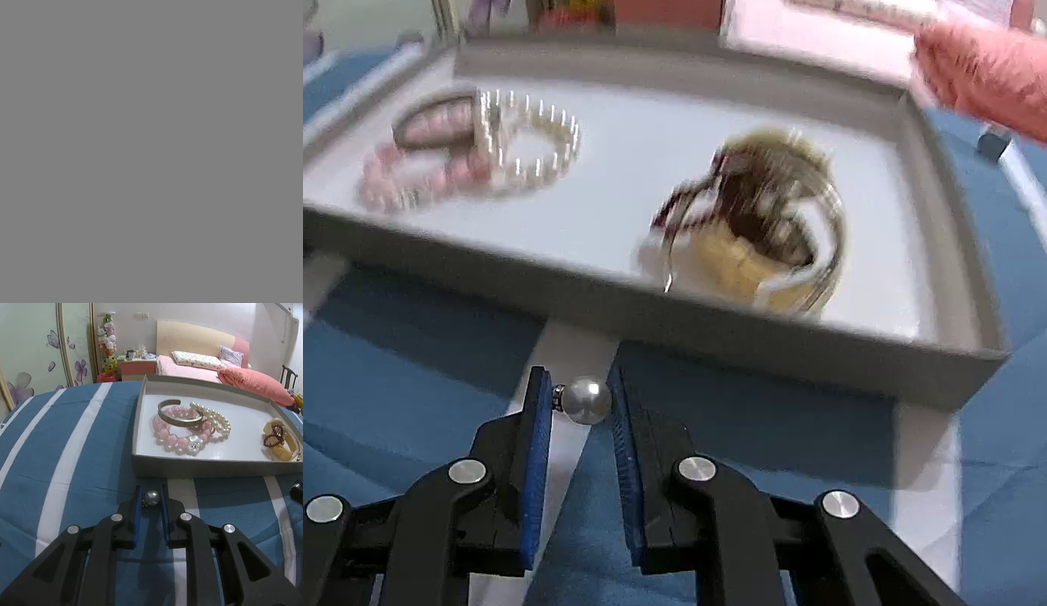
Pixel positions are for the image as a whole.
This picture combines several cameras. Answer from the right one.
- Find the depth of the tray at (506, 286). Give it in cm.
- About 15.5 centimetres
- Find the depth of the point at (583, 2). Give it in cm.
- About 169.6 centimetres
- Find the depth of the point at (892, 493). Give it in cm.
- About 13.2 centimetres
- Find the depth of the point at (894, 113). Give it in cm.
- About 26.1 centimetres
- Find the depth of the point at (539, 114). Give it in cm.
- About 24.7 centimetres
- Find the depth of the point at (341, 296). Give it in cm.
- About 16.4 centimetres
